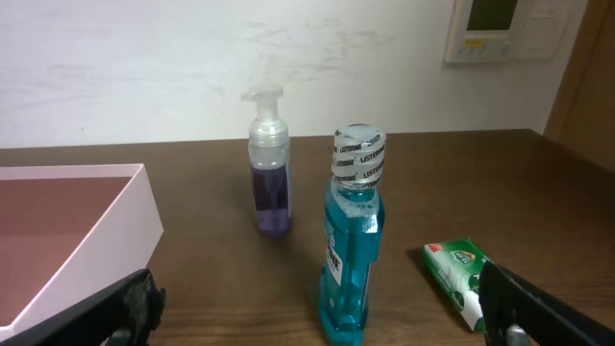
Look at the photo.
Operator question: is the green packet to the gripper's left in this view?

no

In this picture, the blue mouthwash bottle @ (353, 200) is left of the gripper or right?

right

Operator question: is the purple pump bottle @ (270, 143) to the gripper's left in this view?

yes

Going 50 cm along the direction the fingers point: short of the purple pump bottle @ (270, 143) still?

no

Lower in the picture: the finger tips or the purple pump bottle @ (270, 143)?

the finger tips

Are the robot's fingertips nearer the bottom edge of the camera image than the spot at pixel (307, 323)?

no

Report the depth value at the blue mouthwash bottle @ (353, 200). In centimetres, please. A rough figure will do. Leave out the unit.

19

